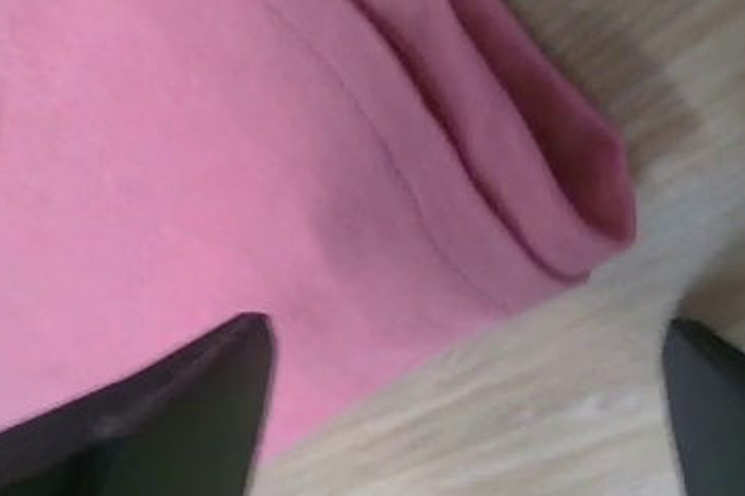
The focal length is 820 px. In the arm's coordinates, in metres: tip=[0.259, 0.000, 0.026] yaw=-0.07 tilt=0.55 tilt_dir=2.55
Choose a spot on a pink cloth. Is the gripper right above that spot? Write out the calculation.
Pink cloth: pixel (162, 70)
Going straight down, the gripper lands at: (493, 293)
Error right in the picture ~ -0.081 m
Error up in the picture ~ 0.028 m
Picture right, in the arm's axes = (cos(yaw), sin(yaw)) = (cos(-0.07), sin(-0.07)) = (0.998, -0.070)
Picture up, in the arm's axes = (-sin(yaw), cos(yaw)) = (0.070, 0.998)
Move = error right * picture right + error up * picture up = -0.081 * (0.998, -0.070) + 0.028 * (0.070, 0.998) = (-0.079, 0.034) m
Target = tip + move = (0.259, 0.000) + (-0.079, 0.034) = (0.180, 0.034) m
Distance to move = sqrt((-0.079)**2 + 0.034**2) = 0.086 m
Lined up (within 0.02 m)? 0.086 >= 0.02, so no
